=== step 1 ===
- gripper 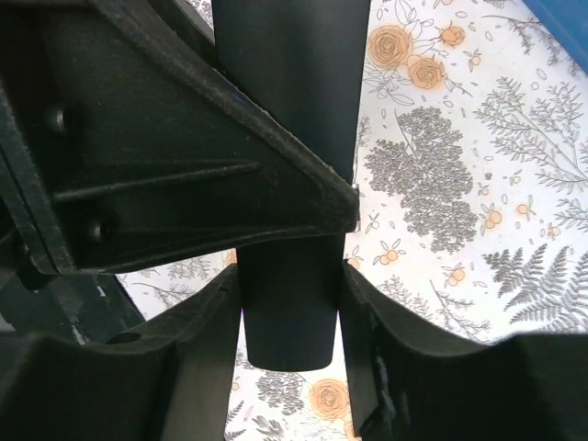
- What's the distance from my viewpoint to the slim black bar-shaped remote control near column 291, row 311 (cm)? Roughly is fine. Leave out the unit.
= 14
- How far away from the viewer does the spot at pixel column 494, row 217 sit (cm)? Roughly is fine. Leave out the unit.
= 32
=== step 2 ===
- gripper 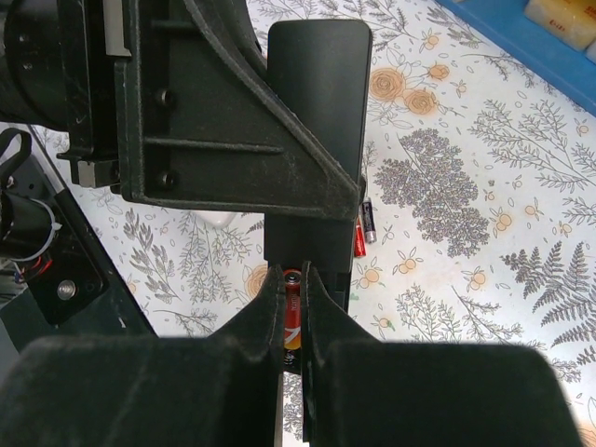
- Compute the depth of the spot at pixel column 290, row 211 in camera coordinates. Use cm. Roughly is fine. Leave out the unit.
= 14
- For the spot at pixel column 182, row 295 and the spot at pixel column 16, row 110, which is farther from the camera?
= spot at pixel column 182, row 295
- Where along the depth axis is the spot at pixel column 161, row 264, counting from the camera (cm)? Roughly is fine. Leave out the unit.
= 37
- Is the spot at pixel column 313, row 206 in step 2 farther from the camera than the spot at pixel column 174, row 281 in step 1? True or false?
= false
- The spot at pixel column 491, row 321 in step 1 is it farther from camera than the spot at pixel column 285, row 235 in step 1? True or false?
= true
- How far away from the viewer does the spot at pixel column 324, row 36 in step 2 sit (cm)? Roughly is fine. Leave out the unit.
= 13
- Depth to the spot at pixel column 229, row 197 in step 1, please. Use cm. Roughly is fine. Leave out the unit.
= 10
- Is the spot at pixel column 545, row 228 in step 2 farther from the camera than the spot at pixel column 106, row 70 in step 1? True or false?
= true
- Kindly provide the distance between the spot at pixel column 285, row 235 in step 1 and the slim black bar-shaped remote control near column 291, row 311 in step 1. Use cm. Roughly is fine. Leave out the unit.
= 4
